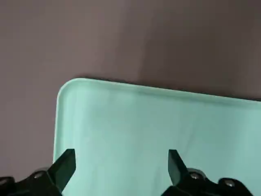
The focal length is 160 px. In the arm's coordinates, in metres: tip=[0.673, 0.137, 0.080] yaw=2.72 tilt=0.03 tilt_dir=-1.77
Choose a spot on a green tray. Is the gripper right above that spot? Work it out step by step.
Green tray: at (162, 131)
Where the gripper would land: (126, 129)
Gap right in the image ≈ 0.053 m
Gap up in the image ≈ -0.004 m
Image right, in the arm's axes = (cos(yaw), sin(yaw)) = (cos(2.72), sin(2.72)) = (-0.912, 0.409)
Image up, in the arm's axes = (-sin(yaw), cos(yaw)) = (-0.409, -0.912)
Move = gap right * image right + gap up * image up = 0.053 * (-0.912, 0.409) + (-0.004) * (-0.409, -0.912) = (-0.047, 0.025) m
Goal = tip + move = (0.673, 0.137) + (-0.047, 0.025) = (0.626, 0.162) m
Distance to move = sqrt((-0.047)^2 + 0.025^2) = 0.053 m
Lined up (within 0.02 m)? 0.053 >= 0.02, so no
